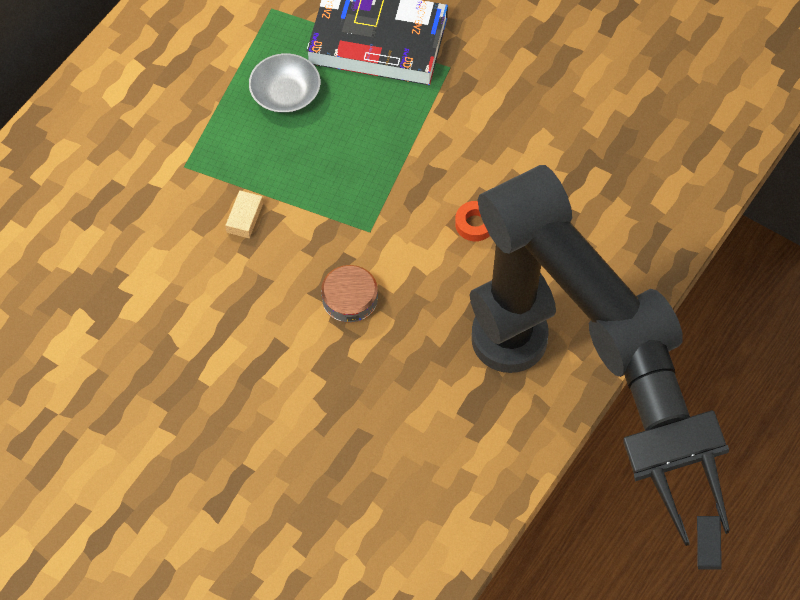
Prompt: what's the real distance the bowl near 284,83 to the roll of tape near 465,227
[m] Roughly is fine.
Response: 0.4

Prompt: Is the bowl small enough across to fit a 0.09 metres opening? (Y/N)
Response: N.

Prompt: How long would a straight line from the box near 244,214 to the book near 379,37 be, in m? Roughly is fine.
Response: 0.4

